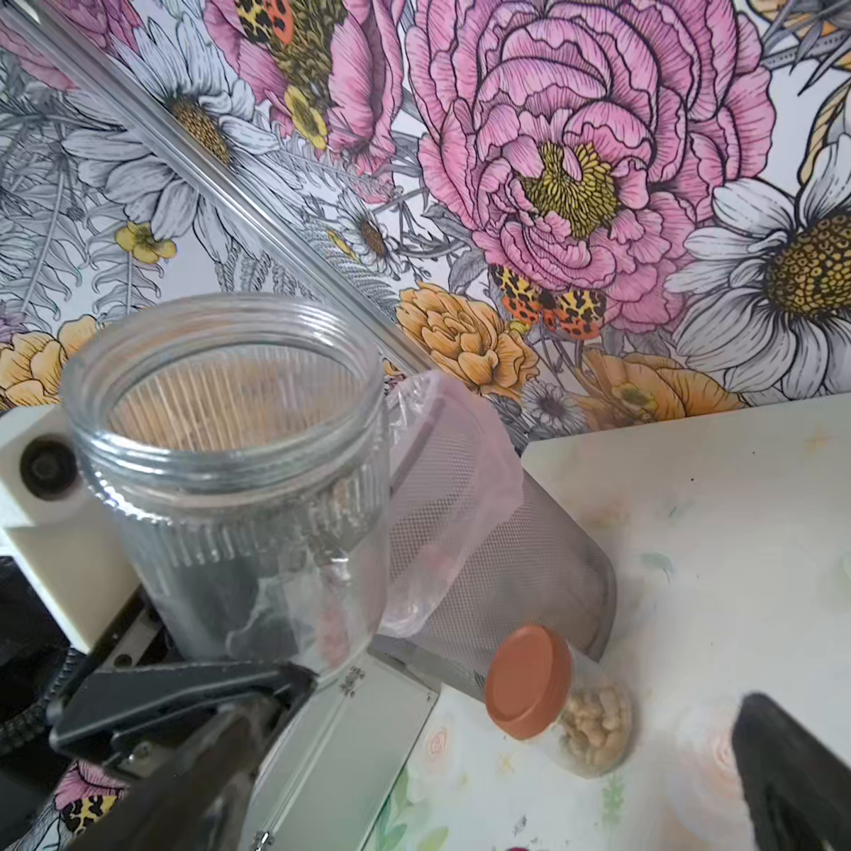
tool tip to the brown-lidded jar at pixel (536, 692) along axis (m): 0.189
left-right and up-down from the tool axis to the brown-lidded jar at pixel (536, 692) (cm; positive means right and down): [2.9, 23.7]
